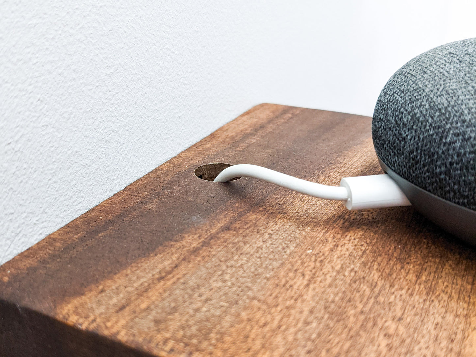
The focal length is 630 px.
**What distance is the white cable connector from the camera at? Tell me briefly.**
Depth: 5.5 in.

**Tell me how far into the scene the point at (130,228) sits, measured from the camera. Answer in a sentence.**
That's 5.5 in.

**Can you tell if the drilled cable hole seen at (211,171) is closer to the camera than the point at (236,110)? True or false?**
true

**Let me know whether the point at (257,21) is farther from the camera than 20 in. True or false?**
false

**I want to know how far the point at (43,125) is from the camera. Tell me briefly.**
Roughly 5.3 in from the viewpoint.

**How far is the white cable connector seen at (345,192) from the drilled cable hole seen at (211,171)? Tell me briefly.**
About 1.8 in apart.

